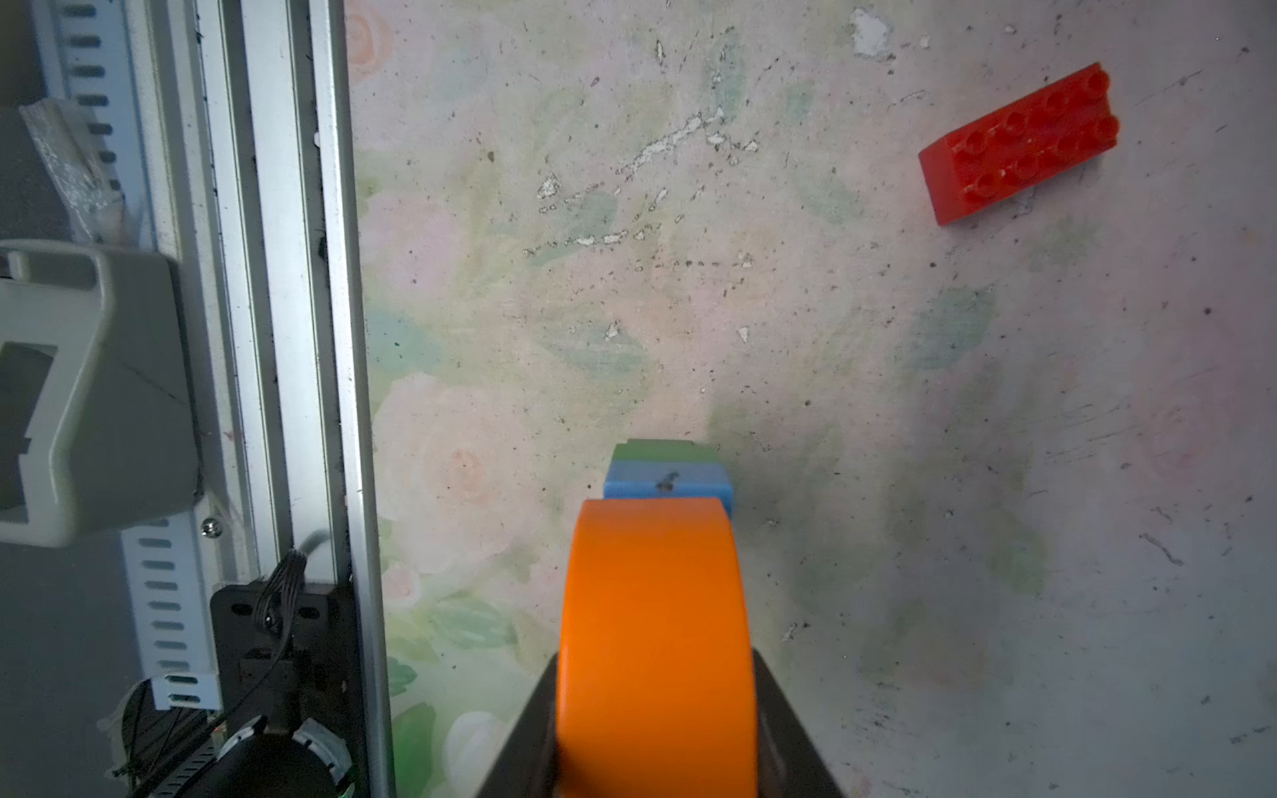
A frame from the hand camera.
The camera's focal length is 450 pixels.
- depth reading for the small orange plastic brick near (1053, 128) (centimetres): 18.1
- true width of the small orange plastic brick near (1053, 128) (centimetres): 3.2
